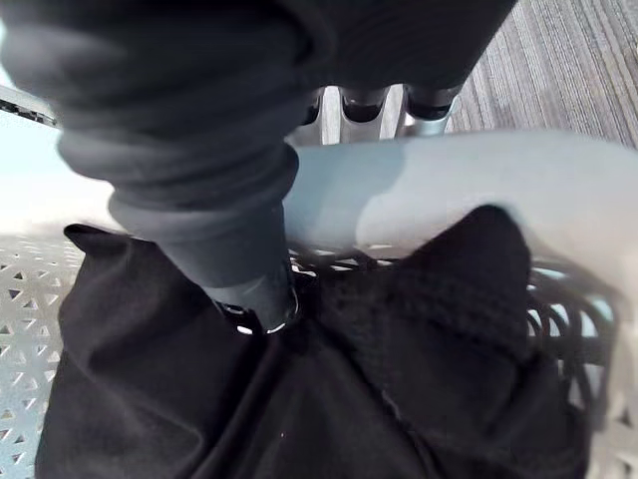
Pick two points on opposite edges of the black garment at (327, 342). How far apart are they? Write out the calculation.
Real span ≈ 14.5 cm
Opposite edges: (65, 342), (529, 342)
Span in pixels = 529 - 65 = 464 px
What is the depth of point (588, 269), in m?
0.076
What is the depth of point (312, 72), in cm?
5.3
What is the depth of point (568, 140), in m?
0.077
